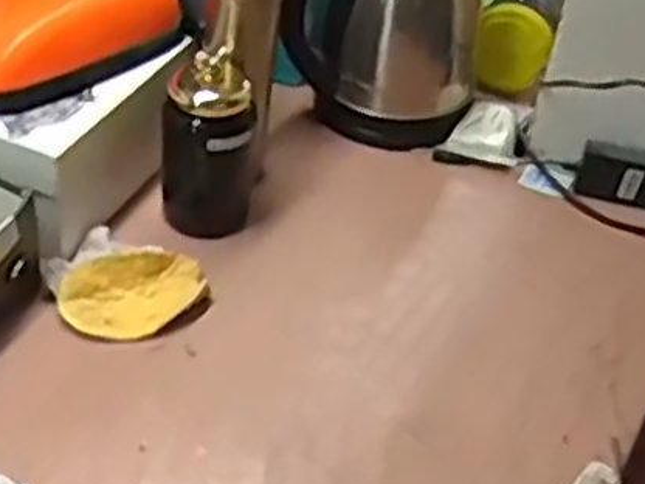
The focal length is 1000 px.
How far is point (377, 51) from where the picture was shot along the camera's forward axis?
0.974 metres

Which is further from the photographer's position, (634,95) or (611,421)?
(634,95)

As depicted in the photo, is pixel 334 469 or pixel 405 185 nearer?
pixel 334 469

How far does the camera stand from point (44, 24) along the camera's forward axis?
0.780 meters

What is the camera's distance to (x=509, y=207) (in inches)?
37.42

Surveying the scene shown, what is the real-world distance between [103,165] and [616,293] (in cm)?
44.1

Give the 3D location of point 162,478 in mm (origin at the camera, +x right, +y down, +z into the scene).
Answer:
(-111, 163, 677)

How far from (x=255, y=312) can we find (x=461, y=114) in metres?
0.336

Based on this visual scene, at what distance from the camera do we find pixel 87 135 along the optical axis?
0.796 meters

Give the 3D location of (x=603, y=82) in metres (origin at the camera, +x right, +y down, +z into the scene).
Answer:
(0.245, -0.138, 0.914)

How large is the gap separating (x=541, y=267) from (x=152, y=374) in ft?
1.151

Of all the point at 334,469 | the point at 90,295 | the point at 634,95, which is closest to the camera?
the point at 334,469

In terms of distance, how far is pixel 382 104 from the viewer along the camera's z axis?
99.0 cm

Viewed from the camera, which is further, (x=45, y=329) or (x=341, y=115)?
(x=341, y=115)

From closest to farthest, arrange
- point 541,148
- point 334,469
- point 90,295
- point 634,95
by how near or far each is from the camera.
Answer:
point 334,469, point 90,295, point 634,95, point 541,148

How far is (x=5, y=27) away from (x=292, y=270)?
302mm

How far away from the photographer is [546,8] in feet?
3.501

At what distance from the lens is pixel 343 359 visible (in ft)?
2.530

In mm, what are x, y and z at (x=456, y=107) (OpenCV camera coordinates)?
(128, -129, 996)

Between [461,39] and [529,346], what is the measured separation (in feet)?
1.067

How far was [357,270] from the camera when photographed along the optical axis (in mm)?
860

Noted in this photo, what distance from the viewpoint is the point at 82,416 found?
0.707m

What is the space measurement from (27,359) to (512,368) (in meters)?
0.373
